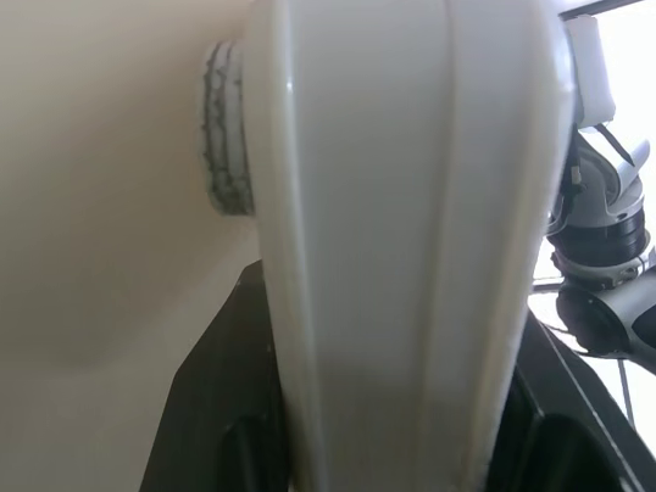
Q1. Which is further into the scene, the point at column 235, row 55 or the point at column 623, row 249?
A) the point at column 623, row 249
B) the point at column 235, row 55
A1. A

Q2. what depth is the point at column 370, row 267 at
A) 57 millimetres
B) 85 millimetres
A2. A

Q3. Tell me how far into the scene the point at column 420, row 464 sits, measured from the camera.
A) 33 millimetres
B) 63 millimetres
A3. B

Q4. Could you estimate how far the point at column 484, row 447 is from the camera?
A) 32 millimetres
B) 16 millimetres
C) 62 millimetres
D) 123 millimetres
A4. C

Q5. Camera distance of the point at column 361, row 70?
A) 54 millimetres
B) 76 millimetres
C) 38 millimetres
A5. A

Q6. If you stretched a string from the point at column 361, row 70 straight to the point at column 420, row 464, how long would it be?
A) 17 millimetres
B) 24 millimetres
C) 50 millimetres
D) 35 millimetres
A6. C

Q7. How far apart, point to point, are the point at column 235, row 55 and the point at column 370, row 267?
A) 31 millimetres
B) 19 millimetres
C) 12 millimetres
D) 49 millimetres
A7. A

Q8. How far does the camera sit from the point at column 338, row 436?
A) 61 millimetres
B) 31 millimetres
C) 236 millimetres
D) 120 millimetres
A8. A

